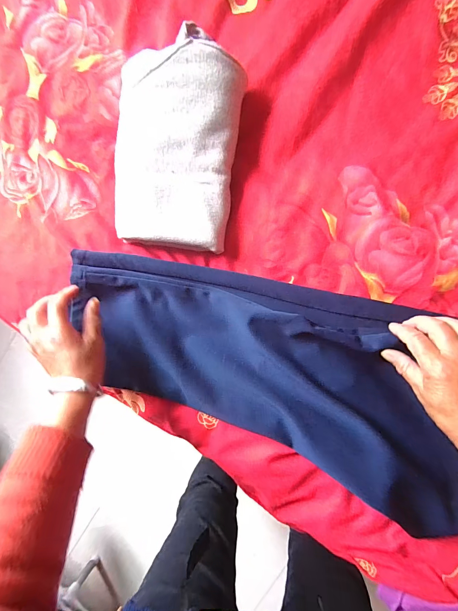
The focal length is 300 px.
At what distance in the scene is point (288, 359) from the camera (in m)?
0.38

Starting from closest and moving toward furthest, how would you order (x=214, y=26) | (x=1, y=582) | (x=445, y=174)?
(x=1, y=582) → (x=445, y=174) → (x=214, y=26)

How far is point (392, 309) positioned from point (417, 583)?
1.081 ft

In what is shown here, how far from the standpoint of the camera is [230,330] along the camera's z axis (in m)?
0.40

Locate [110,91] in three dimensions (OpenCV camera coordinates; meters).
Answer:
(-0.172, -0.310, 0.438)

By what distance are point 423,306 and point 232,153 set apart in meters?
0.32

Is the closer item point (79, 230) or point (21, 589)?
point (21, 589)

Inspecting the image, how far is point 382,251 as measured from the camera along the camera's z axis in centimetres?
38.2

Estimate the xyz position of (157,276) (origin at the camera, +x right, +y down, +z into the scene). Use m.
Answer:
(-0.099, -0.040, 0.420)

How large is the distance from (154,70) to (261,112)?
0.483 ft

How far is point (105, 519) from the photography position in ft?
3.36

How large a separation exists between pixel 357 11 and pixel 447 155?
0.744ft

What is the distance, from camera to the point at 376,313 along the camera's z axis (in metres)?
0.39

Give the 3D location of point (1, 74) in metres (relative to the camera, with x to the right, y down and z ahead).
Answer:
(-0.343, -0.349, 0.455)

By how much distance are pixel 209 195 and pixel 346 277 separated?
0.685 ft

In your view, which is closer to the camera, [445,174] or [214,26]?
[445,174]

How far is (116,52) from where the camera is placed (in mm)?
444

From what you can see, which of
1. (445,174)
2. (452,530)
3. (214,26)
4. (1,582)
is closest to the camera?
(1,582)

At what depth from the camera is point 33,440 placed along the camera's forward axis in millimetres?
302

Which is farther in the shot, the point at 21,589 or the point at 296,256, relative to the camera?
the point at 296,256

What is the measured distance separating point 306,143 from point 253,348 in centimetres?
29.0

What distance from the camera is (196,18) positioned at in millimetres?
434

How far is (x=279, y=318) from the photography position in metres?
0.38
